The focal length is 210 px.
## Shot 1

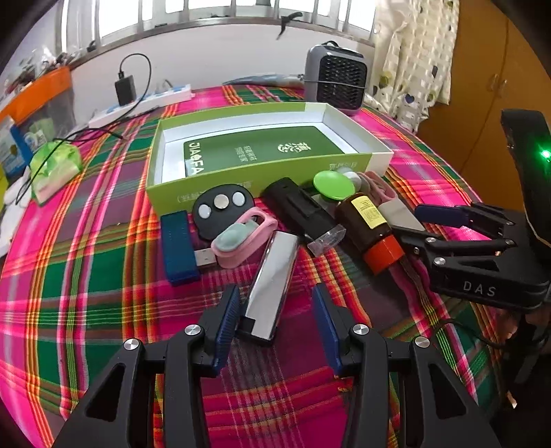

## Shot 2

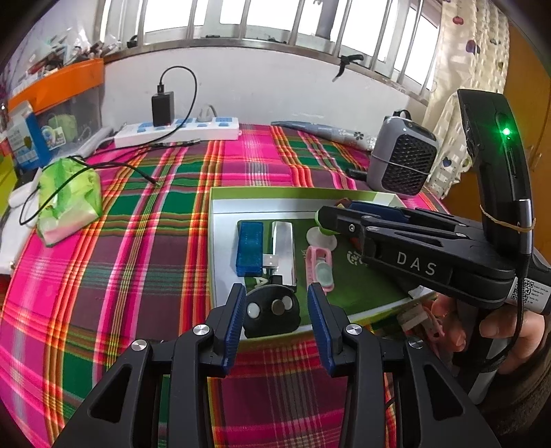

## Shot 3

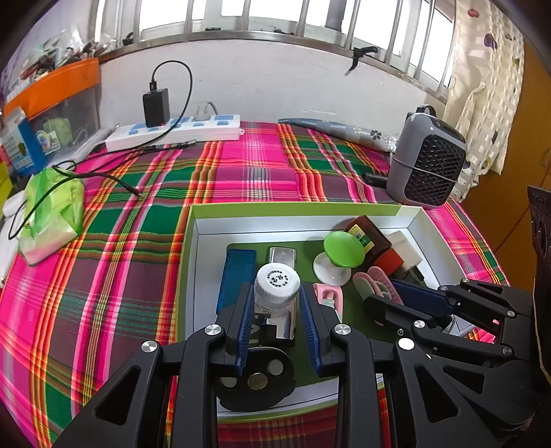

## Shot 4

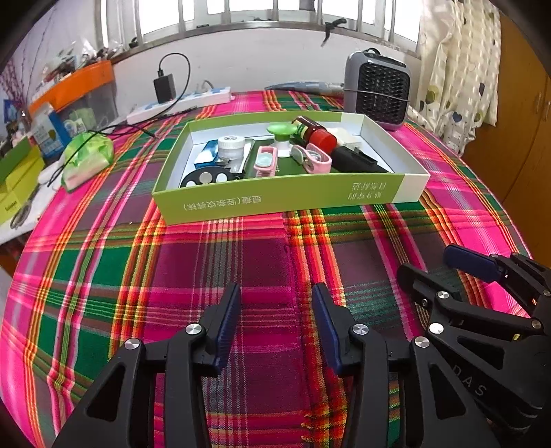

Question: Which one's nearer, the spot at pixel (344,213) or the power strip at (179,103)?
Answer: spot at pixel (344,213)

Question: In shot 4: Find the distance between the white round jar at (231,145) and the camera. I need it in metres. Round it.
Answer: 0.18

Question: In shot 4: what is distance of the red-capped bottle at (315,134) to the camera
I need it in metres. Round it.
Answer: 0.21

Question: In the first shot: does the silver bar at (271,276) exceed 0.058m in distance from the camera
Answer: Yes.

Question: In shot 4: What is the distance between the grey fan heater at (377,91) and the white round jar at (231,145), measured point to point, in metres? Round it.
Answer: 0.25

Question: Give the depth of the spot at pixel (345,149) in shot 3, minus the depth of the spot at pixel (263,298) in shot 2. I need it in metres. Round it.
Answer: 0.22

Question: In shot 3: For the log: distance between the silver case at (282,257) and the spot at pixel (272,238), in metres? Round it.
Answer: 0.03

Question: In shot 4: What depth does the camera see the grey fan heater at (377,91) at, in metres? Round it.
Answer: 0.25

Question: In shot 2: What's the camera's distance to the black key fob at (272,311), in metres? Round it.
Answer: 0.14

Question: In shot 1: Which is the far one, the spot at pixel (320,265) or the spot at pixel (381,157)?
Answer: spot at pixel (381,157)

